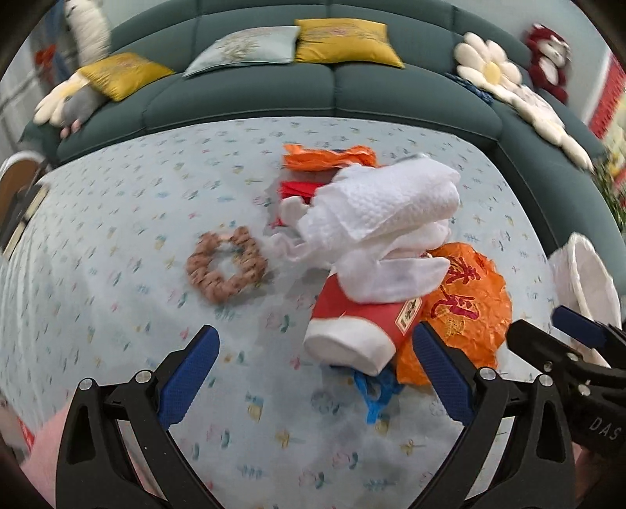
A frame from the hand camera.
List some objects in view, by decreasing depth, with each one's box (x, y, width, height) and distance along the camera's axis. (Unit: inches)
orange plastic bag: [283, 144, 95, 27]; 9.7 in
red packet: [275, 181, 49, 45]; 9.0 in
brown scrunchie: [185, 226, 82, 78]; 7.5 in
blue plastic strap: [353, 367, 51, 57]; 6.1 in
orange plastic bag: [396, 243, 116, 142]; 5.2 in
white towel: [272, 157, 188, 146]; 4.7 in
blue plastic strap: [158, 328, 61, 101]; 2.7 in
blue plastic strap: [412, 323, 62, 103]; 2.6 in

